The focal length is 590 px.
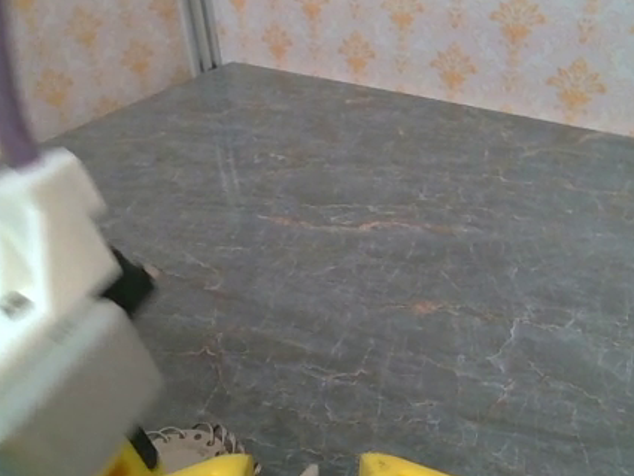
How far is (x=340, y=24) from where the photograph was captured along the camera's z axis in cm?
77.6

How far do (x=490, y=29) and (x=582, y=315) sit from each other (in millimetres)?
386

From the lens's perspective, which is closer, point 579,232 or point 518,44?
point 579,232

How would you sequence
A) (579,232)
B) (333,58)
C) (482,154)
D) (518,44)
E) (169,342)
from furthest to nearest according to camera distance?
1. (333,58)
2. (518,44)
3. (482,154)
4. (579,232)
5. (169,342)

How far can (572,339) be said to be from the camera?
1.215 ft

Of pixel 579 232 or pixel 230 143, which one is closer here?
pixel 579 232

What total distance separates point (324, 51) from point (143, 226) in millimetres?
414

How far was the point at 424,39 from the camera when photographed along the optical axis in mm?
709

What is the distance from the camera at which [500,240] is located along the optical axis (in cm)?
46.6

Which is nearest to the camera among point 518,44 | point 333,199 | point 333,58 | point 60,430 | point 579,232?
point 60,430

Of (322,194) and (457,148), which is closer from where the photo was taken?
(322,194)

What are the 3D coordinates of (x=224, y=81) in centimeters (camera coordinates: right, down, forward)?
(-13.4, -22.5, 84.6)

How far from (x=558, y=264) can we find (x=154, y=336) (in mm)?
299

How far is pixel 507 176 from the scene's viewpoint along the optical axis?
54.9 centimetres

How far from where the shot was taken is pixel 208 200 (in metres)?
0.56

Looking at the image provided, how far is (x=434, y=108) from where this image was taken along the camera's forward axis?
69.7cm

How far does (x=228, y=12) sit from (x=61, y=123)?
301mm

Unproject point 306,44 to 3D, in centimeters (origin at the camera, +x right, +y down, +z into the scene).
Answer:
(-1.5, -27.2, 82.8)

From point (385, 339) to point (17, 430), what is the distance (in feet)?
0.99

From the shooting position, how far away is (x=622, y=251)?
0.44 metres

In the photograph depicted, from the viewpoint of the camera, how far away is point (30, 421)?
0.336 ft

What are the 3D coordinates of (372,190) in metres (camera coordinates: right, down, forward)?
(0.051, -0.044, 0.548)

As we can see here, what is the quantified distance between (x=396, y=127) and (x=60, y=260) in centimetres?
57.2
